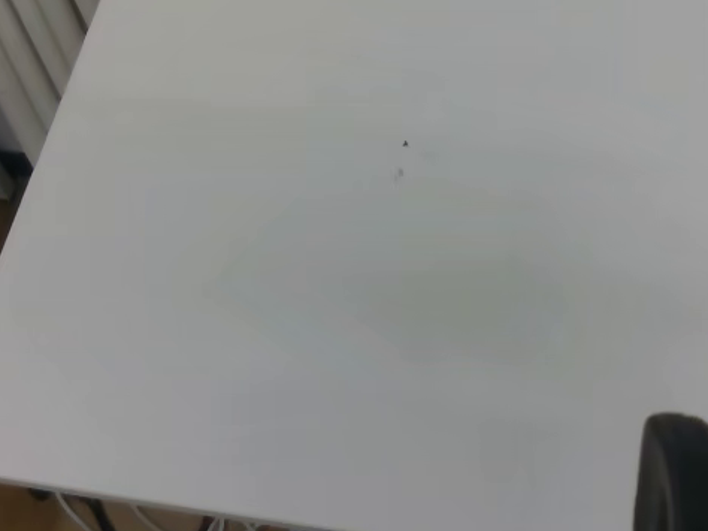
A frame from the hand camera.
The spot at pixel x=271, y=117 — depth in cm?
58.3 cm

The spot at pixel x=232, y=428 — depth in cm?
49.6 cm

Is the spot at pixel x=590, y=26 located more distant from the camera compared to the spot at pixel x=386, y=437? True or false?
true

